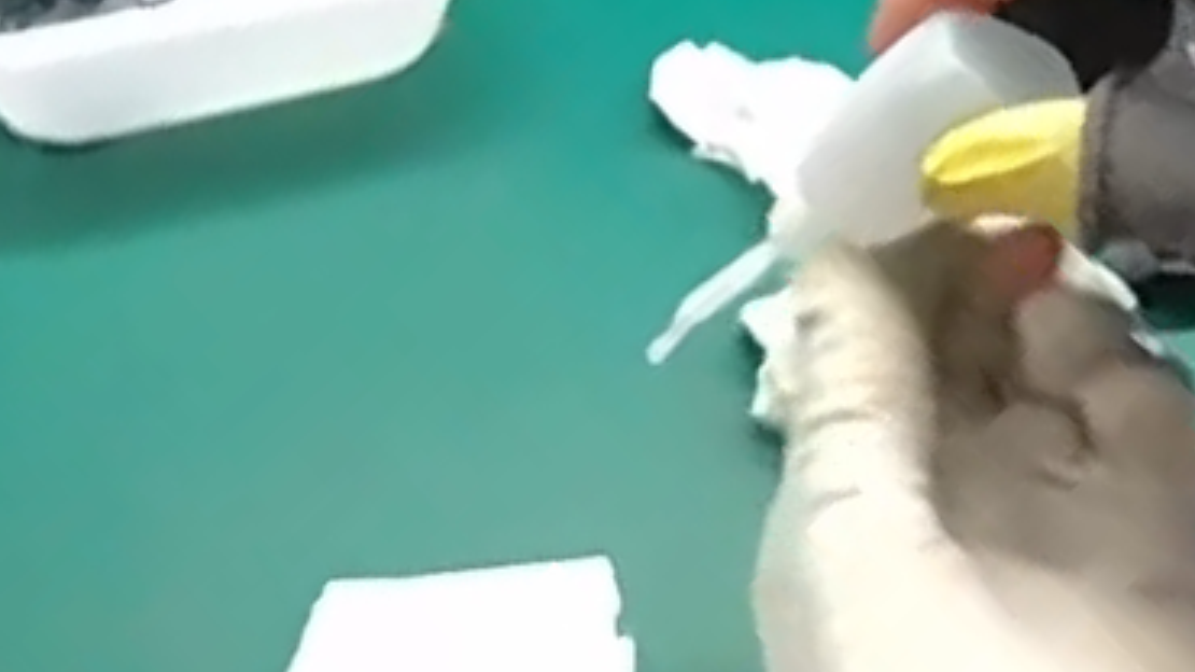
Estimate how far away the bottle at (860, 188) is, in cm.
35.4
